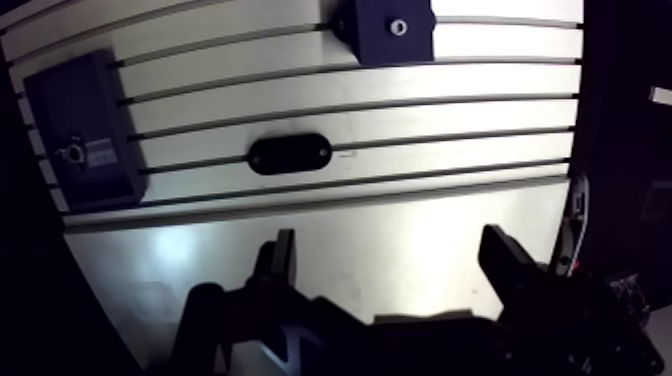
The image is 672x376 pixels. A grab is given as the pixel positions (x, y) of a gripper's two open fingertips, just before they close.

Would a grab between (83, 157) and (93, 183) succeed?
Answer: No

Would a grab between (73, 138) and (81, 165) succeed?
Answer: Yes

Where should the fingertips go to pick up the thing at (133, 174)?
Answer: [[74, 133], [85, 168]]

